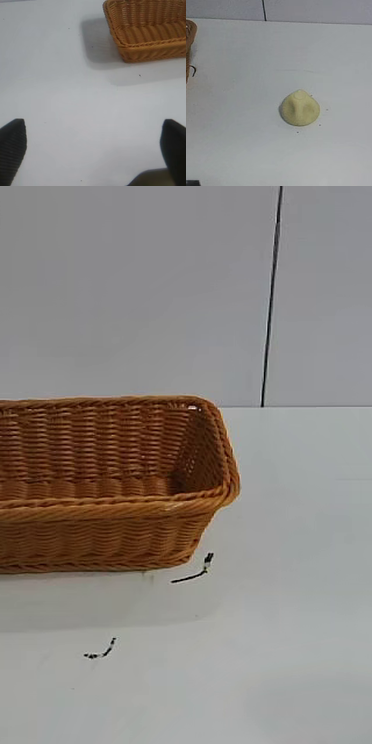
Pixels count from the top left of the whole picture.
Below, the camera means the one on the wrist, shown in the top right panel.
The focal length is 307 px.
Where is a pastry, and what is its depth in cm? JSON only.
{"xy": [300, 107], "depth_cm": 45.8}
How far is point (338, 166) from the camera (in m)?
0.425
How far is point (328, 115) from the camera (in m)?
0.489
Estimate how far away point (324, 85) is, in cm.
53.8
